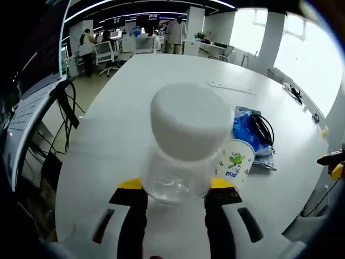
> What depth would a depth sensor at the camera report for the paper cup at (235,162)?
Along the camera's viewing axis, the paper cup at (235,162) is 0.154 m out.
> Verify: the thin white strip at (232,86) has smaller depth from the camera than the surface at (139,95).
no
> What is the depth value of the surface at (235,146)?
From the lens, the surface at (235,146) is about 0.171 m away.
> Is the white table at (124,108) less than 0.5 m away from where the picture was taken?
yes
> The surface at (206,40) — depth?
Seen from the camera, the surface at (206,40) lies at a depth of 2.620 m.
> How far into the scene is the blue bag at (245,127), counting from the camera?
The photo places the blue bag at (245,127) at a depth of 0.260 m.
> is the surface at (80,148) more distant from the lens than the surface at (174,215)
yes
